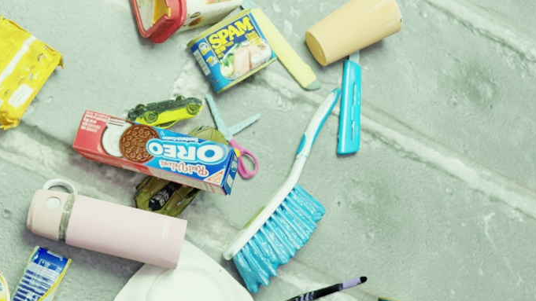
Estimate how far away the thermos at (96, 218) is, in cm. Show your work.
Edges: (30, 200), (181, 249)
Actual span across the line of sight ≈ 20.3 cm
Span in the image = sqrt((181 - 30)^2 + (249 - 200)^2) = 159 px
Focal length ≈ 720 px
Distance = focal length * actual span / span in the image = 720 * 20.3 / 159 = 91.9 cm
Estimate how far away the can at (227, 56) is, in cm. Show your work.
Edges: (200, 68), (263, 32)
Actual span across the line of sight ≈ 10.2 cm
Span in the image = sqrt((263 - 200)^2 + (68 - 32)^2) = 73 px
Distance = focal length * actual span / span in the image = 720 * 10.2 / 73 = 100.6 cm
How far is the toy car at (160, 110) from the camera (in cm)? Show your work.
Edges: (127, 118), (202, 103)
Actual span across the line of sight ≈ 10.5 cm
Span in the image = sqrt((202 - 127)^2 + (118 - 103)^2) = 76 px
Distance = focal length * actual span / span in the image = 720 * 10.5 / 76 = 99.5 cm
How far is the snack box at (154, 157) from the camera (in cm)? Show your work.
Edges: (76, 132), (236, 172)
Actual span across the line of sight ≈ 21.2 cm
Span in the image = sqrt((236 - 76)^2 + (172 - 132)^2) = 165 px
Distance = focal length * actual span / span in the image = 720 * 21.2 / 165 = 92.5 cm
